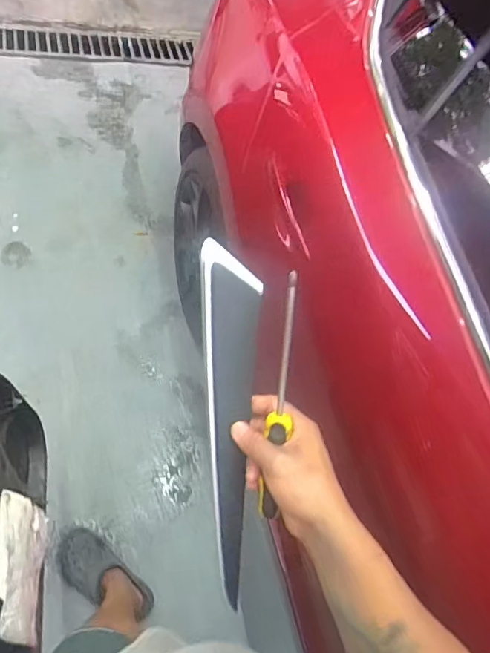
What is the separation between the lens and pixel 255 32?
1389 millimetres

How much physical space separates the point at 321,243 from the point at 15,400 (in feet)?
2.34

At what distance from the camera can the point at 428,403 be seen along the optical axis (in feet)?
2.26

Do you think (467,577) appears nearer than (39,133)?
Yes

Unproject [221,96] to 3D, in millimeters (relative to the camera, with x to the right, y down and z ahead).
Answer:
(-71, -698, 1401)

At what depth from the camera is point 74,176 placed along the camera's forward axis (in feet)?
6.62

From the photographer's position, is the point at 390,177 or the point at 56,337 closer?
the point at 390,177

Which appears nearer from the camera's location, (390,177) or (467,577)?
(467,577)

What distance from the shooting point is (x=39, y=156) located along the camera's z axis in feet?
6.61

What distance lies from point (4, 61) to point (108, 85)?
1.696ft

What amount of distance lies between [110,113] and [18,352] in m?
1.39

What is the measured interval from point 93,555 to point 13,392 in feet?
1.79

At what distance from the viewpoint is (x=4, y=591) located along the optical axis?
0.74 m

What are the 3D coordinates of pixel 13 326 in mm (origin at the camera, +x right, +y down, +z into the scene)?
(-791, -1, 1579)

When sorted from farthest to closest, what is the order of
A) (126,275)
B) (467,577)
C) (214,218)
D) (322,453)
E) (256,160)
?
(126,275) > (214,218) > (256,160) > (467,577) > (322,453)

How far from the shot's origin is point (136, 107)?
2363 millimetres

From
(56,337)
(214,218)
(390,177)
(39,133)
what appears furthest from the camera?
(39,133)

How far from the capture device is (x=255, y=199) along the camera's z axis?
3.107 ft

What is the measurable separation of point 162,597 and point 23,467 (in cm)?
53.5

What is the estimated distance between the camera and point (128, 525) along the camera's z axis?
1.34 meters

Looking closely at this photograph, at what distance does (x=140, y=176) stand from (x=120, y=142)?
22.1 centimetres

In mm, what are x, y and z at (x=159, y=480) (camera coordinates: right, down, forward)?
(-263, 472, 1413)

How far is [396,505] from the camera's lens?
774mm
